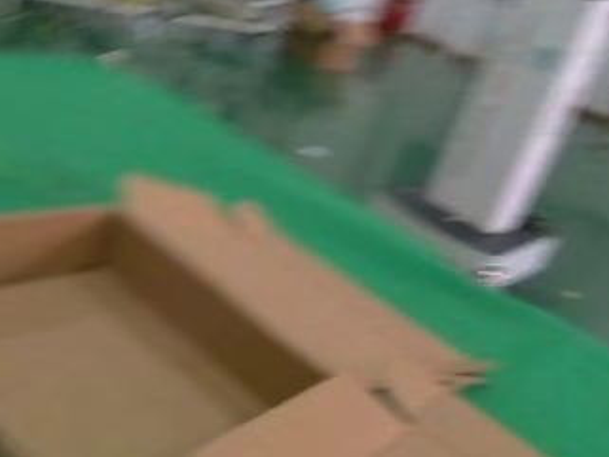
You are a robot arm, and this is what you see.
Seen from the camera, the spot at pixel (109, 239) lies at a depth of 0.58 m.
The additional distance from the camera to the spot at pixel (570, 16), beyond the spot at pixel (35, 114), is 1.50 m.
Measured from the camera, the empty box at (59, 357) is 0.48 m away.
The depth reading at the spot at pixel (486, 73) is 2.51 m.
